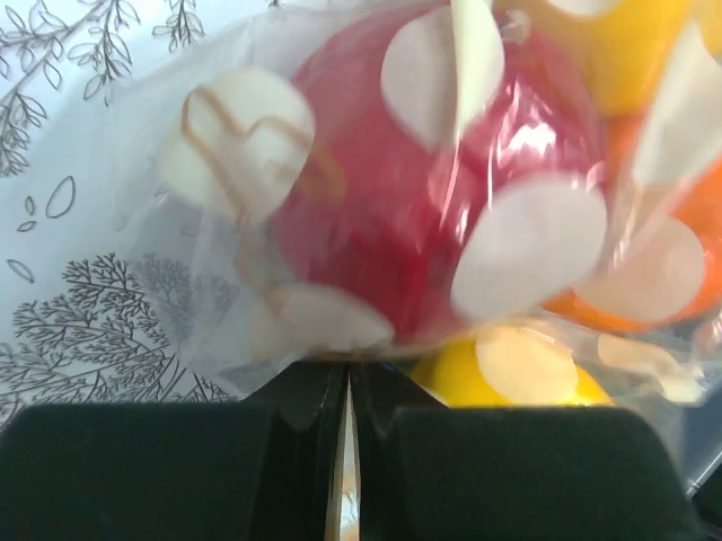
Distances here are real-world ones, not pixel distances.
Question: How far is point (98, 253) from point (140, 393)? Reply in plain English.
Answer: Point (98, 253) and point (140, 393) are 48mm apart.

Question: Point (244, 510) and point (29, 53): how much farther off is the second one? Reply in plain English.
Answer: Measured from the camera, point (29, 53) sits behind point (244, 510) by 63mm.

Question: How far away does point (456, 246) sit from the point where this was shot? Reply in plain English.
Answer: Point (456, 246) has a depth from the camera of 78mm.

Question: From where this photo was taken, how far away is point (16, 276)? Reply in plain English.
Answer: The picture puts point (16, 276) at a depth of 108mm.

Question: Which is the more faraway one, point (140, 393) or point (98, 253)? Reply in plain English.
Answer: Seen from the camera, of point (140, 393) and point (98, 253) the further one is point (140, 393).

Question: Can you tell how far point (466, 125) is from the camera? Reply in plain English.
Answer: Looking through the camera, point (466, 125) is about 74mm away.

Question: what is distance between point (456, 246) and point (16, 276)
Reply in plain English.
Answer: The straight-line distance between point (456, 246) and point (16, 276) is 105mm.

Question: Straight-line distance, point (244, 510) to point (466, 125)? Reply in plain English.
Answer: The distance of point (244, 510) from point (466, 125) is about 66mm.

